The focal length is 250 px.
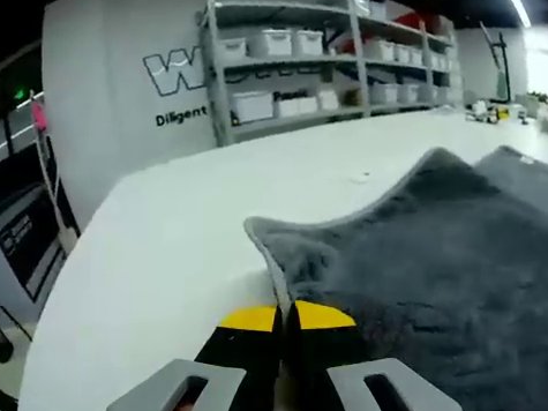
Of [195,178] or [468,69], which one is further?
[468,69]

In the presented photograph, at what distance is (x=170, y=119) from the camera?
2147 millimetres

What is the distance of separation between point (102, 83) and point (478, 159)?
2502mm

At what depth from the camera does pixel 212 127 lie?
236.1 centimetres

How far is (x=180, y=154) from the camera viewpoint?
2295 millimetres

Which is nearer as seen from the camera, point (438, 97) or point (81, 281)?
point (81, 281)

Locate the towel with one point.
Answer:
(485, 253)

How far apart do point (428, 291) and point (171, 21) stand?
274.7 centimetres

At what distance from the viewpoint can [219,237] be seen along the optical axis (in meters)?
0.274

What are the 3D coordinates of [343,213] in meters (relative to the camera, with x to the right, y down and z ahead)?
(0.080, 0.009, 0.278)

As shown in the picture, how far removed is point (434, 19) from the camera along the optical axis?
3.058 meters

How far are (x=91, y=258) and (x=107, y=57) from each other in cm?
224.1

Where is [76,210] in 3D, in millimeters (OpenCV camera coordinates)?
(-1876, 77, 1779)

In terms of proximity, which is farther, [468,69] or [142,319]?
[468,69]

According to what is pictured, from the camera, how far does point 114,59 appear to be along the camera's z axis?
1664 mm

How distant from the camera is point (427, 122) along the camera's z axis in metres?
0.770

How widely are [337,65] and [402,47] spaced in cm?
92.3

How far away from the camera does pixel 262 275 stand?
0.665 feet
